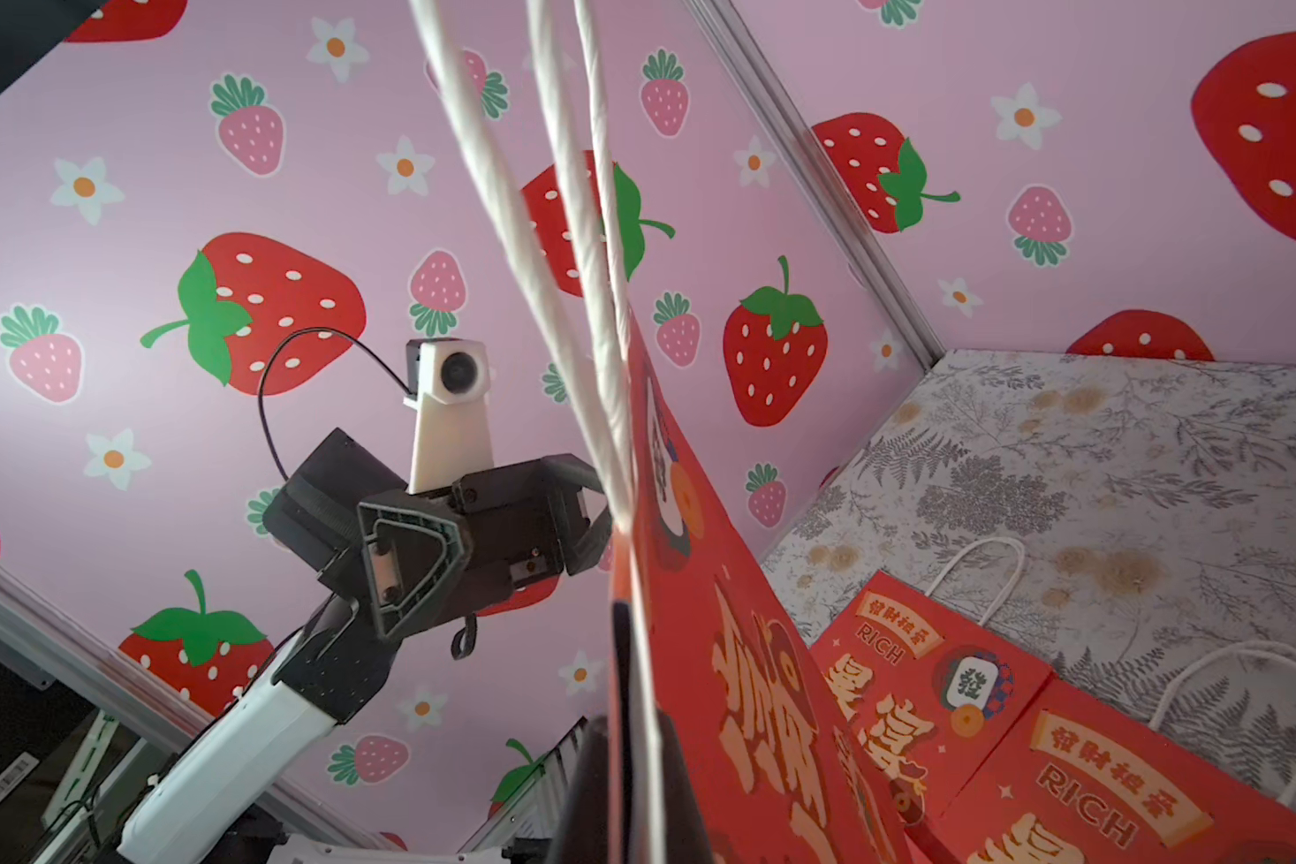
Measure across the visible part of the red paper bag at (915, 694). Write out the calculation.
Actual size: about 19.1 cm
Edges: (830, 624), (988, 755)
Size in the image = sqrt((988 - 830)^2 + (755 - 624)^2) = 205 px
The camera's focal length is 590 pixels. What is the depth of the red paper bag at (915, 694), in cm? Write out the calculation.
Distance from the camera = focal length * actual size / size in the image = 590 * 19.1 / 205 = 55.0 cm
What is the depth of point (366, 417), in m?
0.716
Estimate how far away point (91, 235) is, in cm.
61.9
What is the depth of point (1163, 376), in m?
0.598
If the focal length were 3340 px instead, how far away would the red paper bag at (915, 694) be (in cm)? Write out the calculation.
Distance from the camera = focal length * actual size / size in the image = 3340 * 19.1 / 205 = 311.2 cm
